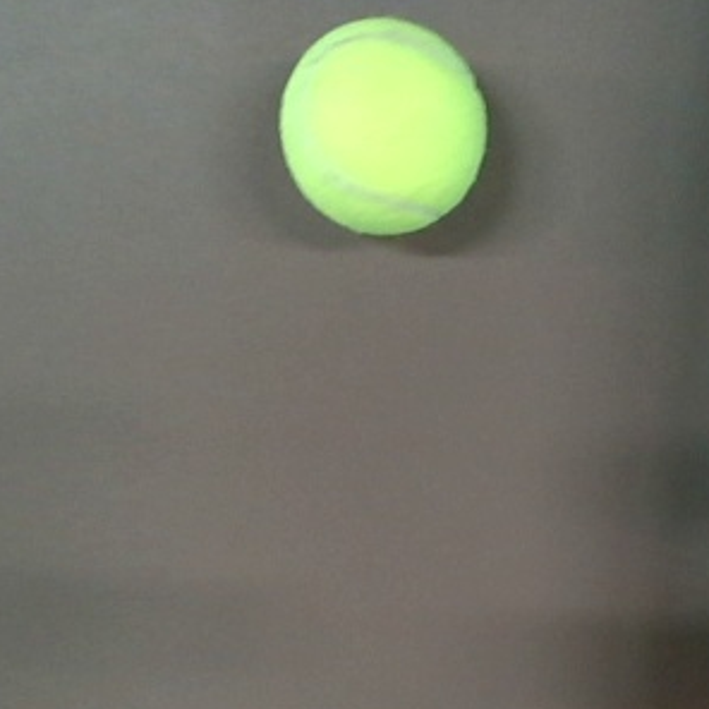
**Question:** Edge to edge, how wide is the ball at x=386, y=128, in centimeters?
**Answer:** 6.7

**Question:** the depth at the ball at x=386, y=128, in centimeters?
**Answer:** 28.8

